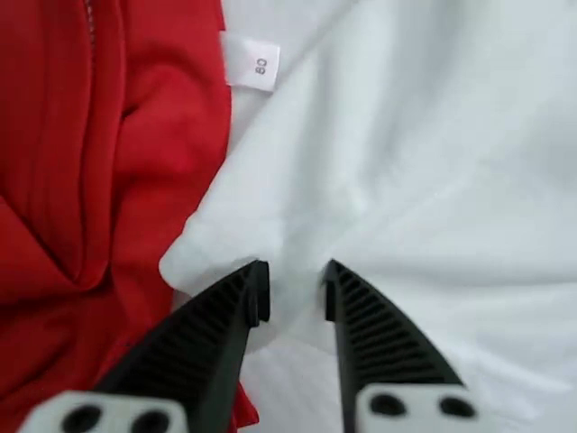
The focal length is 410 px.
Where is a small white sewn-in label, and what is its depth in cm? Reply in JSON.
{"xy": [251, 60], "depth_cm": 12.5}
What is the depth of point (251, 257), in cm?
14.3
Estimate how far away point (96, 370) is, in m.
0.151
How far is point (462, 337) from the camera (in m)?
0.154
